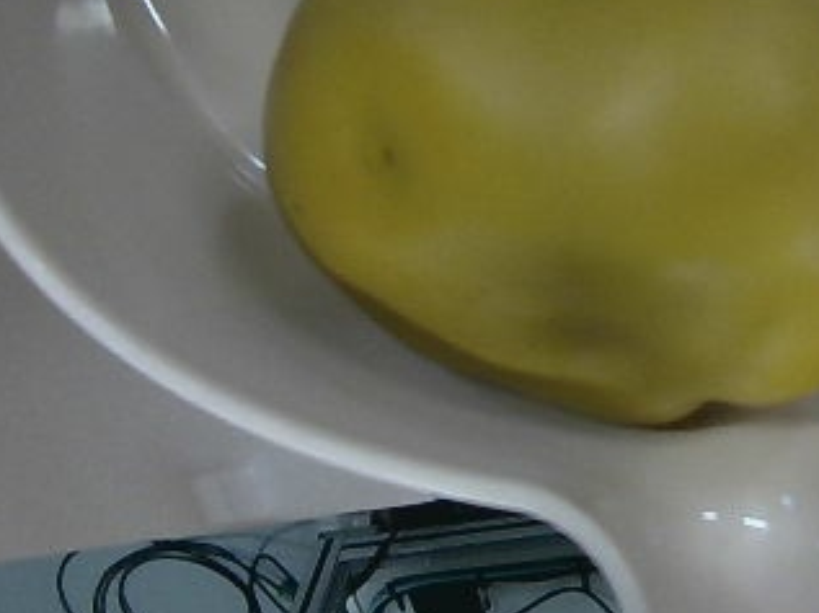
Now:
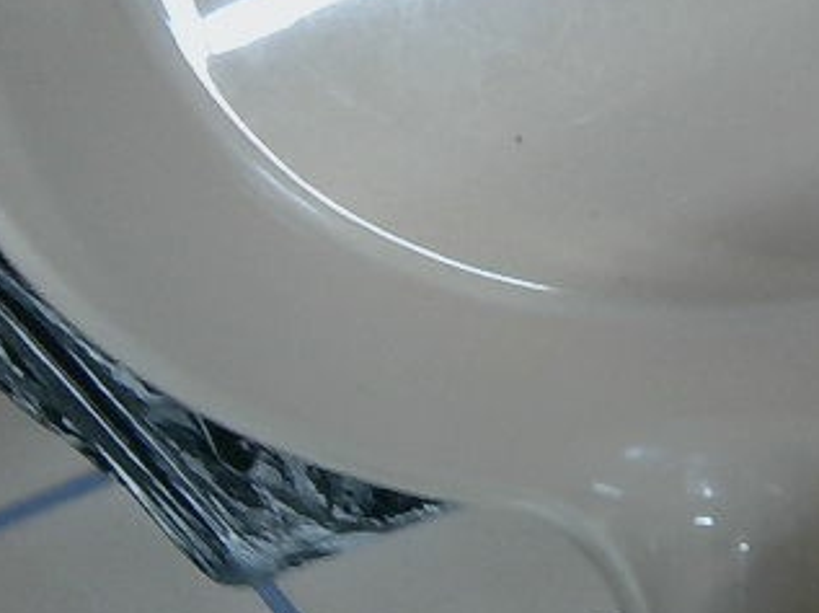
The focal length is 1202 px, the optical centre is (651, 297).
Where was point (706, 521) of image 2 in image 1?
moved
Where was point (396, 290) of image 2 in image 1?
out of view
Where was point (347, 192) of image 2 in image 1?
out of view
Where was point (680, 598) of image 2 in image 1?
moved
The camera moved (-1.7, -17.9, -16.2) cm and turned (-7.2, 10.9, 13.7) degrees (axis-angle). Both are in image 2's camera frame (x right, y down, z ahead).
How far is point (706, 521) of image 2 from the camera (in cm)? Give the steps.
Match in image 1: it moved, so can't triangulate
Estimated depth ≈ 15.8 cm
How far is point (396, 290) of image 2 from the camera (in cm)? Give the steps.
Match in image 1: out of view, so can't triangulate
Estimated depth ≈ 19.2 cm
